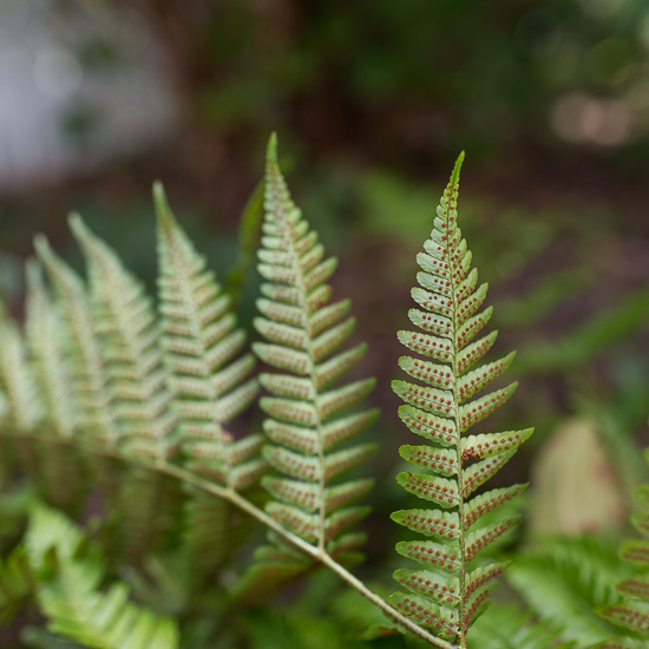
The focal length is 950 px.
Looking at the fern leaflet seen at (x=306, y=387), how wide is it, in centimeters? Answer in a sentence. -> The physical width of the fern leaflet seen at (x=306, y=387) comes out to 2.7 centimeters.
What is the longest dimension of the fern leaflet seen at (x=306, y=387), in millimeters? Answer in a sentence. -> Judging from the image, the fern leaflet seen at (x=306, y=387) is about 105 millimeters long.
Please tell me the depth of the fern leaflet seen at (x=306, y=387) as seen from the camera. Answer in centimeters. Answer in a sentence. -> The fern leaflet seen at (x=306, y=387) lies at roughly 23.8 centimeters from the camera.
